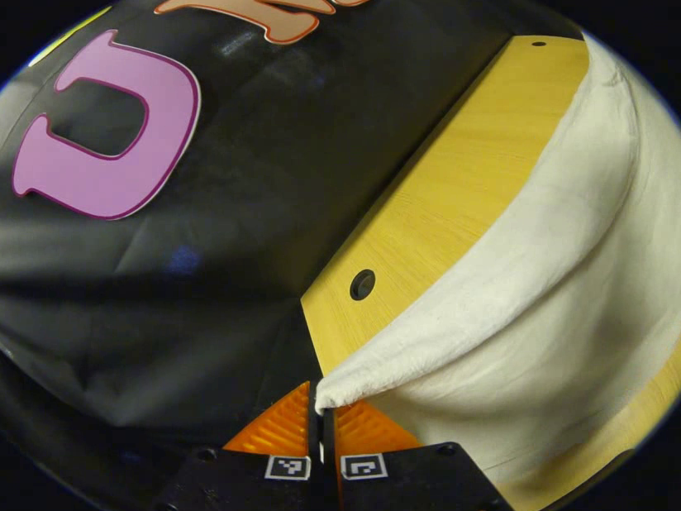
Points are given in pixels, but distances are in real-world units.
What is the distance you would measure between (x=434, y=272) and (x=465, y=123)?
0.339m

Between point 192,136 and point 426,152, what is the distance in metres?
0.409

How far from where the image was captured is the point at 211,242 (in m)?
0.407

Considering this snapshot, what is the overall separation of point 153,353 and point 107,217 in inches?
12.17

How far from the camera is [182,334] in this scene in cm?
42.3

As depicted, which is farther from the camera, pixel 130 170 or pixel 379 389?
pixel 130 170

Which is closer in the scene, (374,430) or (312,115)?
(374,430)

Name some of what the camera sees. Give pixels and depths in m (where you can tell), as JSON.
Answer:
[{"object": "black booth wall", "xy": [192, 240], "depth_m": 0.388}, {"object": "cream-white trousers", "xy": [564, 298]}, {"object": "wooden table", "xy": [456, 190], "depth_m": 0.344}]

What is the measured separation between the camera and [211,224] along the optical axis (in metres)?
0.395

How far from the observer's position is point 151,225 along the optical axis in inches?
13.56

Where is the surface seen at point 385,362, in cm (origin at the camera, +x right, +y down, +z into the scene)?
(2.2, 5.6, 11.3)

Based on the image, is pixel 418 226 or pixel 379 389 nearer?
pixel 379 389

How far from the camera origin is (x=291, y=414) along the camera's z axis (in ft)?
0.292

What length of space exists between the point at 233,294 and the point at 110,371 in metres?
0.343

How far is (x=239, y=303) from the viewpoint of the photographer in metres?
0.477

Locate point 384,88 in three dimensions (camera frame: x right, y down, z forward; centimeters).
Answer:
(8.4, -33.9, 38.1)

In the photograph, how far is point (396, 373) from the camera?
10.8 cm

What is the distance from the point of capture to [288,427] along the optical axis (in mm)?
80
